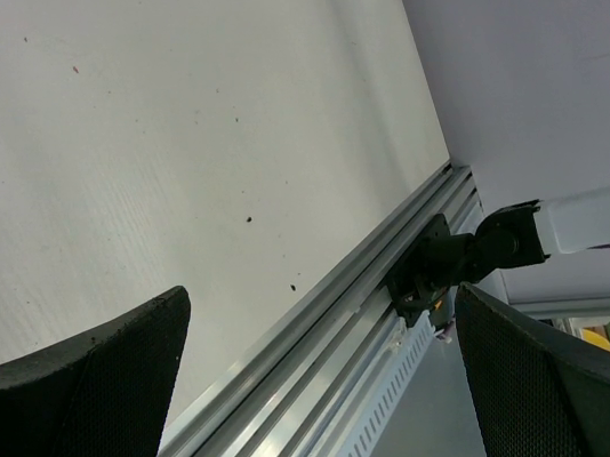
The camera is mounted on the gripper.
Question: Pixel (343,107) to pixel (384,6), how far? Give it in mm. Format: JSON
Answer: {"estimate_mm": 231}

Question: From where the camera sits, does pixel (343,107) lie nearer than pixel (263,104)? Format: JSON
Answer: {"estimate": false}

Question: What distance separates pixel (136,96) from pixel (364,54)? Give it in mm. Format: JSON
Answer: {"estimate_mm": 340}

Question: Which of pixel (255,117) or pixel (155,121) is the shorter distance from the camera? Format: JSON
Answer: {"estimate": "pixel (155,121)"}

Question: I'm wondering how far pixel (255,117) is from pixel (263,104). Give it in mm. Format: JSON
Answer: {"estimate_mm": 18}

